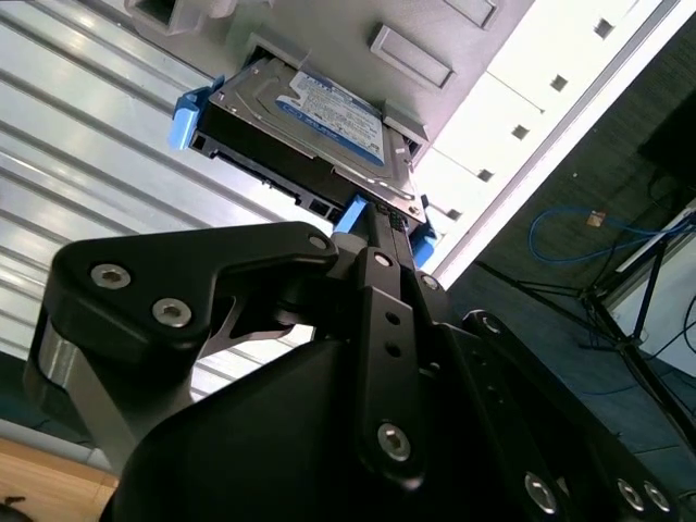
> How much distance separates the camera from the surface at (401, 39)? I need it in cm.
Its depth is about 27.2 centimetres.
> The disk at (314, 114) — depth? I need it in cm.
The camera is 21.0 centimetres from the disk at (314, 114).
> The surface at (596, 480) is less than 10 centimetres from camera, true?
Yes
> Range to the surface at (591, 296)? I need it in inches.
Approximately 48.8 inches.
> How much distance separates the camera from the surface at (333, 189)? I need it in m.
Its depth is about 0.178 metres.
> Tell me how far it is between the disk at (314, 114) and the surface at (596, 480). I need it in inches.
I get 7.2 inches.
